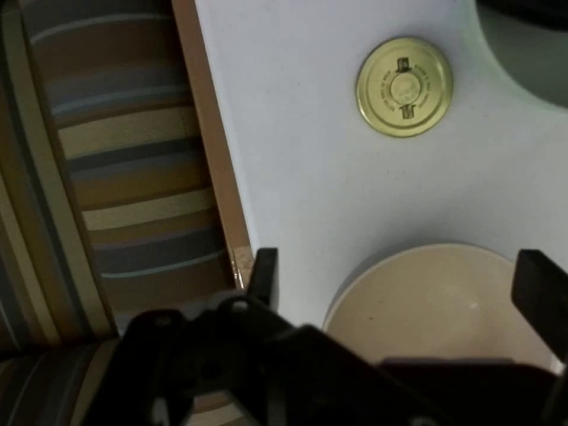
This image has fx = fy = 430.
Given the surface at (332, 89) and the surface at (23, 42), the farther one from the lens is the surface at (23, 42).
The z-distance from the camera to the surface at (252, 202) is thirty-three centimetres.
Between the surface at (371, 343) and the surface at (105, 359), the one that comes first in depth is the surface at (371, 343).
